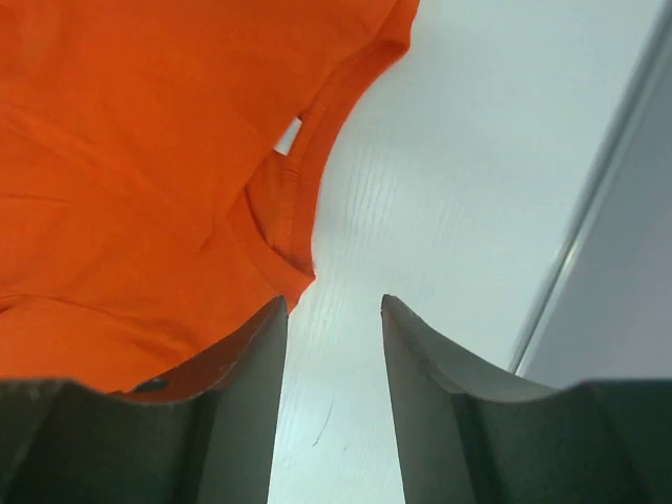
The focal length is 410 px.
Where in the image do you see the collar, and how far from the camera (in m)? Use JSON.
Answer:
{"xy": [305, 179], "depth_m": 0.286}

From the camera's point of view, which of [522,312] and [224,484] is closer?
[224,484]

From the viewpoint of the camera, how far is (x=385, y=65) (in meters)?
0.271

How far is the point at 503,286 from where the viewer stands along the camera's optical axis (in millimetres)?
333

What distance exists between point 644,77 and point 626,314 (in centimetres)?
17.2

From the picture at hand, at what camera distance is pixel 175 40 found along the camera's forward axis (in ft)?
0.836

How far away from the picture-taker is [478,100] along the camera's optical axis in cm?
28.8

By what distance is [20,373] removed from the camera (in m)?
0.311

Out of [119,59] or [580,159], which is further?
[580,159]

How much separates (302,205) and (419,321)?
0.187 m

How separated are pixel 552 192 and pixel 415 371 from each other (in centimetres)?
27.4

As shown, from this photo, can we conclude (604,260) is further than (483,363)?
Yes

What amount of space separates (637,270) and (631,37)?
0.163 meters

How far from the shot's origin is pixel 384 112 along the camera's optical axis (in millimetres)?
286

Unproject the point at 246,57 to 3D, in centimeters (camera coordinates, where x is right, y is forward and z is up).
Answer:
(-6.0, 26.1, 12.4)

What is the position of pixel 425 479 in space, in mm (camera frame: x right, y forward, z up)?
(18, 84, -48)

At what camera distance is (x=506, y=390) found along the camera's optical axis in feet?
0.219

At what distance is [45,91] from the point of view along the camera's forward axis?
0.845 ft
